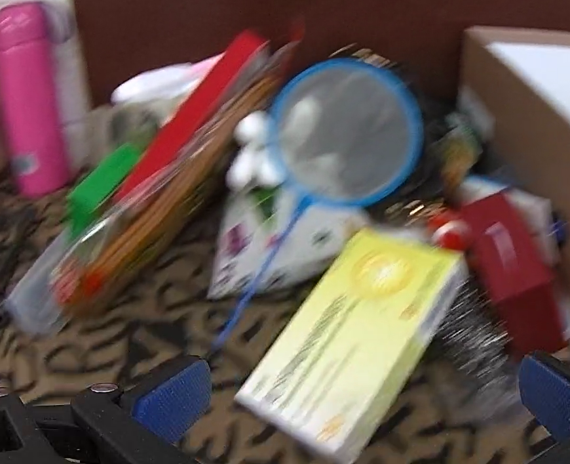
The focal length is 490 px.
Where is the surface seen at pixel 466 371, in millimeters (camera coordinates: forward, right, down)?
(258, 102, 80)

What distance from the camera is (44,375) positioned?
28.3 cm

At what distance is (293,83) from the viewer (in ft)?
1.023

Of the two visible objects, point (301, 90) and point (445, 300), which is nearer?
point (445, 300)

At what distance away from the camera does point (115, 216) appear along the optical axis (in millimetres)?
270

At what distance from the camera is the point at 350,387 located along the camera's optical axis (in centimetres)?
22.3

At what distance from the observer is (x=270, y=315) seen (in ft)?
1.026

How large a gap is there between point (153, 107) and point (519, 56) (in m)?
0.365

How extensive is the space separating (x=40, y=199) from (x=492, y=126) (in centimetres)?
44.6

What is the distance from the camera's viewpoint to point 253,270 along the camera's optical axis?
307 millimetres

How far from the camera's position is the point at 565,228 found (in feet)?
0.933

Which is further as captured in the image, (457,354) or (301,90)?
(301,90)

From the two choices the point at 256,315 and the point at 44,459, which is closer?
the point at 44,459

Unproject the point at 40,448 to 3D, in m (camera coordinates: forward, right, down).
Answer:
(0.071, -0.044, 0.036)

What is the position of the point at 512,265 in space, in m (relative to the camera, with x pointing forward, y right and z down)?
(0.240, 0.120, 0.018)

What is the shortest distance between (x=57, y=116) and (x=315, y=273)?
13.61 inches

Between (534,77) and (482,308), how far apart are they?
326mm

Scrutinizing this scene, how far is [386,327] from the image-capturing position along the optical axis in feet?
0.780

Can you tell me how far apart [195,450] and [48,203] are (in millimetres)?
323

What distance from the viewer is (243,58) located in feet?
1.030

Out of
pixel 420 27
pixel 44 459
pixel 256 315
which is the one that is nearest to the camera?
pixel 44 459

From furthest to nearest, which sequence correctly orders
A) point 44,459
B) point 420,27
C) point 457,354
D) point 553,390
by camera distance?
1. point 420,27
2. point 457,354
3. point 553,390
4. point 44,459

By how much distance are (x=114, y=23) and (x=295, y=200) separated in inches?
11.67
